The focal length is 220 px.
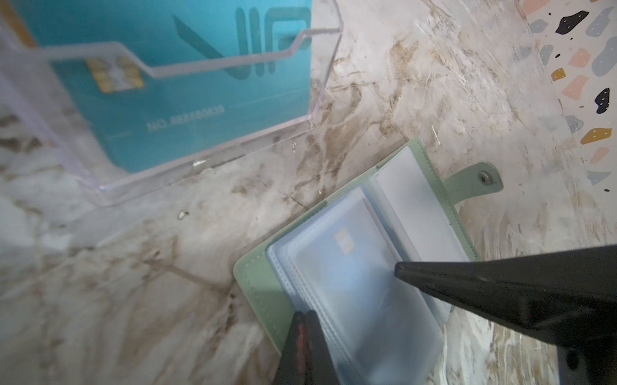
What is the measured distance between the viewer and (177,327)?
81 millimetres

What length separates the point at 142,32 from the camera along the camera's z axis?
6.1cm

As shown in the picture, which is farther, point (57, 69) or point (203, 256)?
point (203, 256)

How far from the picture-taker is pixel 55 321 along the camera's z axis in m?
0.067

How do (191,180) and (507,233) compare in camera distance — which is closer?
(191,180)

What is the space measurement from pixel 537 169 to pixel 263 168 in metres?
0.386

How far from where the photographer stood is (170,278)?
0.083m

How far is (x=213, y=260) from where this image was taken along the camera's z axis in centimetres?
9.1

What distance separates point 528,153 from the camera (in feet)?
0.958

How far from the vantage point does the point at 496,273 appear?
0.085 metres

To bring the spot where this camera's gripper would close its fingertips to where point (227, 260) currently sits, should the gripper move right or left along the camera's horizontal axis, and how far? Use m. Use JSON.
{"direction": "left", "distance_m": 0.032}

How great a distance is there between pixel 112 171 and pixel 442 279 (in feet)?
0.445

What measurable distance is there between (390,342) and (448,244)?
0.284 feet

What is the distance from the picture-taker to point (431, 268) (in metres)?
0.099

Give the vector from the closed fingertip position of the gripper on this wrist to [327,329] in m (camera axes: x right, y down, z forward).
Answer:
(0.011, 0.001, 0.001)

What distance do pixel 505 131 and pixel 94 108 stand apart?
377 mm

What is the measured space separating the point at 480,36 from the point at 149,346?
1.485 feet

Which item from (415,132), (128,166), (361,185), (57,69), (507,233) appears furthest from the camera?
(507,233)

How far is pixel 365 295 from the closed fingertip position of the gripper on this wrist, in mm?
34

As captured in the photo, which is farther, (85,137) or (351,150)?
(351,150)

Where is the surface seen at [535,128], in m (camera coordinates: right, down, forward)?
(0.347, -0.104, 0.327)

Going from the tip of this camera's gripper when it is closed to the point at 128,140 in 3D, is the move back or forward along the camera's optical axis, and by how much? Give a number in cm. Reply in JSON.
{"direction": "back", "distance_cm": 2.4}

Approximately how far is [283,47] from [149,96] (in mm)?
54

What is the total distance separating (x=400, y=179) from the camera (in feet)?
0.469

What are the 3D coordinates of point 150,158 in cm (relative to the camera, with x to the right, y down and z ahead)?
(-5.5, -1.5, 7.8)

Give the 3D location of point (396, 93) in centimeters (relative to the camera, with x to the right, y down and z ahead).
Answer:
(7.5, -8.3, 17.7)

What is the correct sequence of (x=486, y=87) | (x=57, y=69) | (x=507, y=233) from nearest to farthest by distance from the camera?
1. (x=57, y=69)
2. (x=507, y=233)
3. (x=486, y=87)
